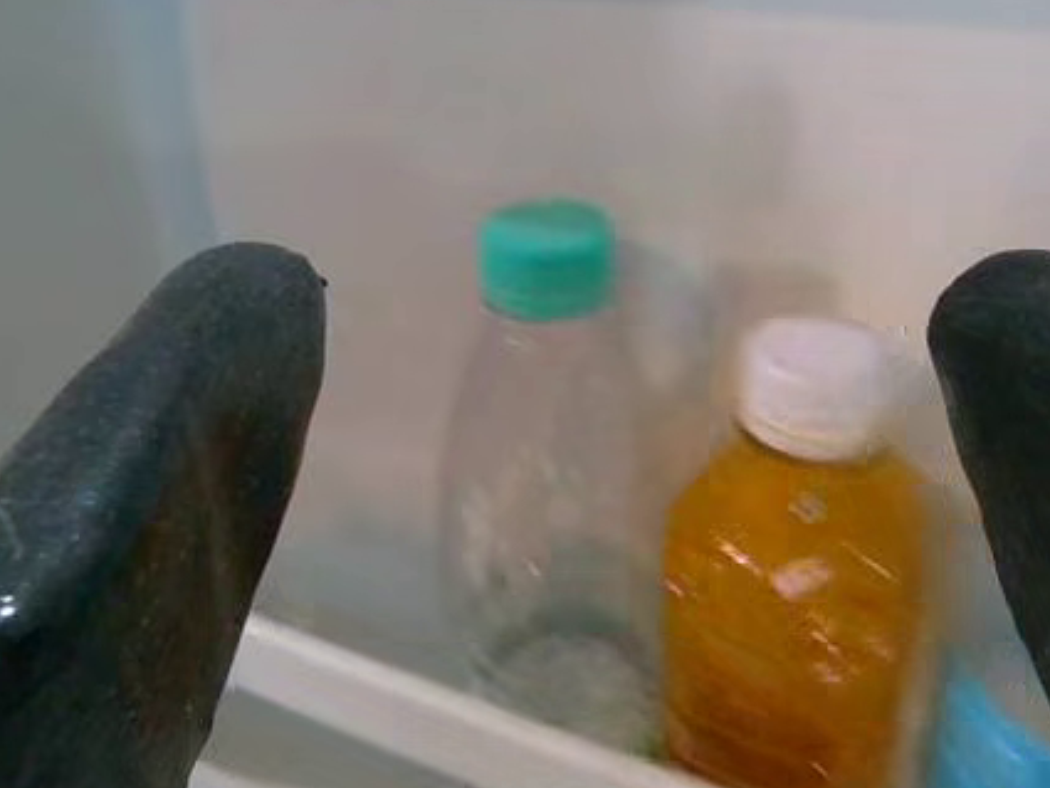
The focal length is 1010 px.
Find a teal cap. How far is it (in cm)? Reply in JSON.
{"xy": [547, 250], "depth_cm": 21.2}
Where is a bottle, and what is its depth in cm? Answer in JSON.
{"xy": [794, 544], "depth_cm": 19.8}
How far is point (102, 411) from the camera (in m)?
0.067
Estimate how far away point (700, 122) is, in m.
0.226
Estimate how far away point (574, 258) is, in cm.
21.3
